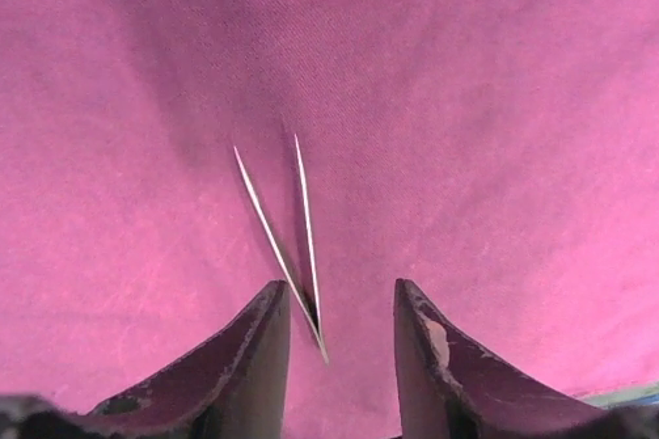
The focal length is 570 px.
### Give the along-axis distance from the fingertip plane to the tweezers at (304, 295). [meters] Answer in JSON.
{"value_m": 0.038}

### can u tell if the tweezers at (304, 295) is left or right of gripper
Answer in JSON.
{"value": "left"}

